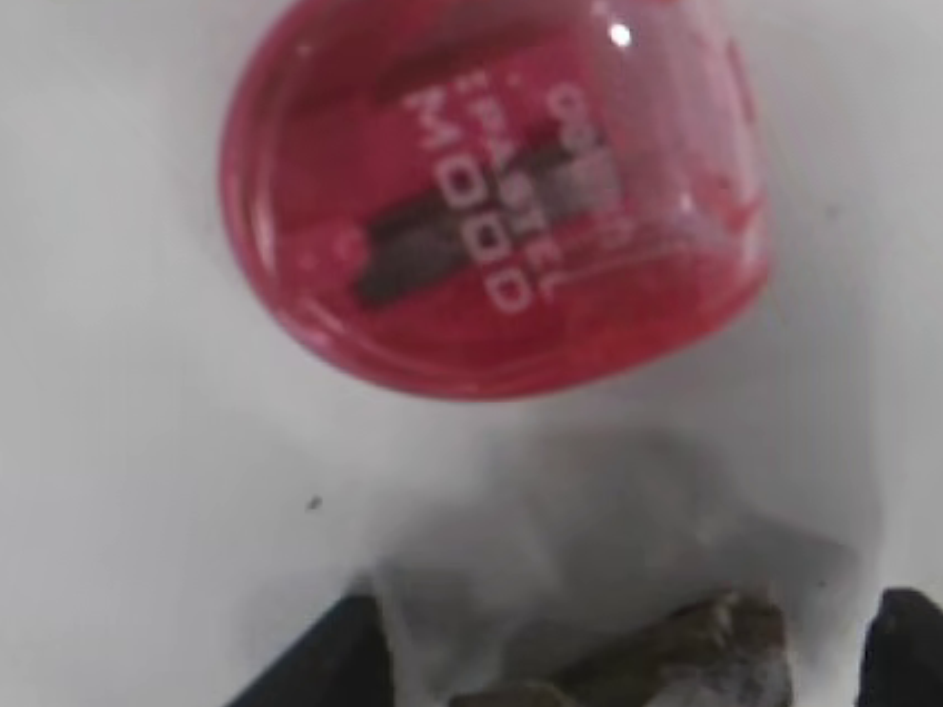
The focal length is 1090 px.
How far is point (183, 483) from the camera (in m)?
0.108
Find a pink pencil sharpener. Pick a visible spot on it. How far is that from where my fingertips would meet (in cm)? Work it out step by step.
Where the fingertips would meet: at (618, 624), depth: about 12.1 cm
Pink pencil sharpener: at (499, 207), depth: about 8.3 cm
Ahead = object depth - fingertip depth = 8.3 - 12.1 = -3.8 cm
Right of the fingertips: about -0.9 cm
Down from the fingertips: about -4.0 cm
Distance = sqrt(ahead^2 + right^2 + down^2) = sqrt((-3.8)^2 + (-0.9)^2 + (-4.0)^2) = 5.6 cm
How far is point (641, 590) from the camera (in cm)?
12.2
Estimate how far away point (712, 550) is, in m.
0.121
